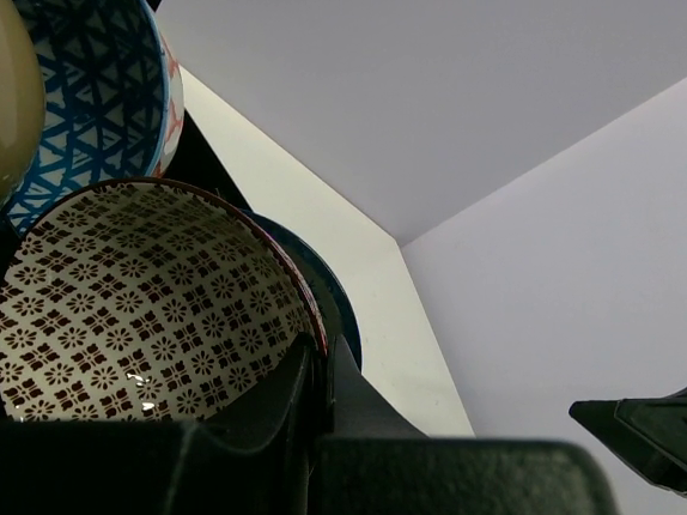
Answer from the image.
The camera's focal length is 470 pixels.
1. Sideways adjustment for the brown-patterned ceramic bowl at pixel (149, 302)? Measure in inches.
2.7 in left
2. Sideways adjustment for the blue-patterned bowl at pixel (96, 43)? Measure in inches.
4.3 in left
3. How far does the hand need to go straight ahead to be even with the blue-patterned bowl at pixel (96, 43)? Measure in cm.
14.1 cm
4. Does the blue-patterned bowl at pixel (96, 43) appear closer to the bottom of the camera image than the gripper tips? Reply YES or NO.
NO
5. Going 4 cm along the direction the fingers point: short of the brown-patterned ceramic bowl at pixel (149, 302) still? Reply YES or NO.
NO
